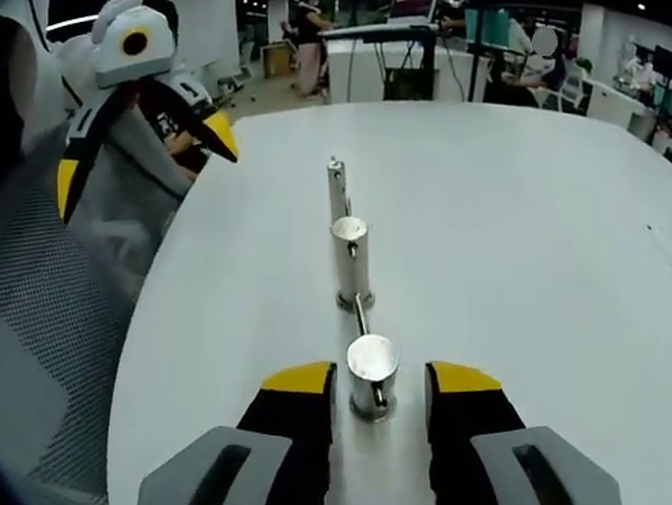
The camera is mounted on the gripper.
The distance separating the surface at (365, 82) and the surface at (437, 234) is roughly 202cm.
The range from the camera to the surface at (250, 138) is 45cm.
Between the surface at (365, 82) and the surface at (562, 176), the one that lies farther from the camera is the surface at (365, 82).
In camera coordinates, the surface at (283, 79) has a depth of 467cm.
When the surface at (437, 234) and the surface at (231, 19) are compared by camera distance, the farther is the surface at (231, 19).
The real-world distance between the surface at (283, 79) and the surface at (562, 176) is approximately 553cm.
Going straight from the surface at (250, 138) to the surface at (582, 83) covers 370cm.
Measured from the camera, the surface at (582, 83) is 194cm away.
